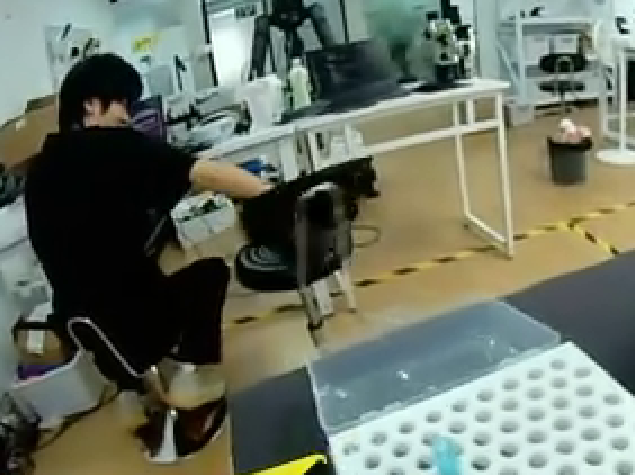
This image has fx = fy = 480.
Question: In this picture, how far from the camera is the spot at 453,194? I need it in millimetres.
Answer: about 2719 mm

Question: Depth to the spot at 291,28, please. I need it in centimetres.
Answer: about 278.1 cm

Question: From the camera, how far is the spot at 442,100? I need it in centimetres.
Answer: about 158.5 cm

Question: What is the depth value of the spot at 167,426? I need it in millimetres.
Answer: about 1491 mm

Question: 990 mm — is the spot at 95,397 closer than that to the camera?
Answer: no

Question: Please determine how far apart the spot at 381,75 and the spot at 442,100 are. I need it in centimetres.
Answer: about 37.0 cm

